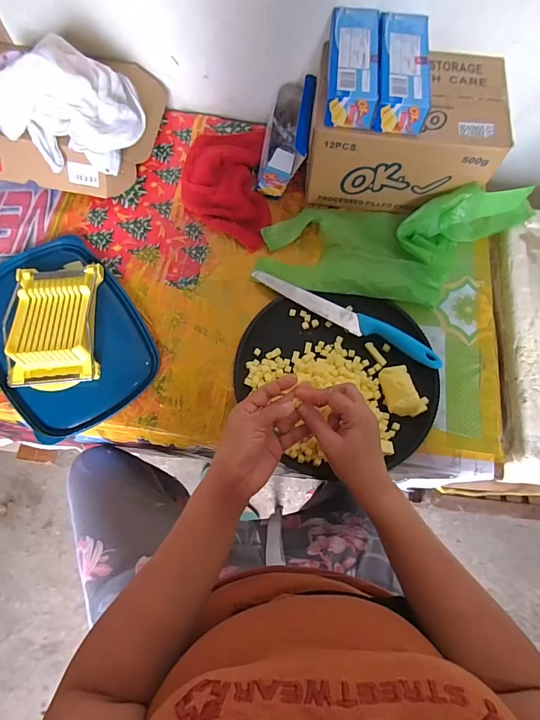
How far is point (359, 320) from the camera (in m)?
0.58
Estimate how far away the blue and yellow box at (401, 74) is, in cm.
54.9
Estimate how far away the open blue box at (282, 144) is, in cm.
66.2
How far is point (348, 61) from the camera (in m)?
0.53
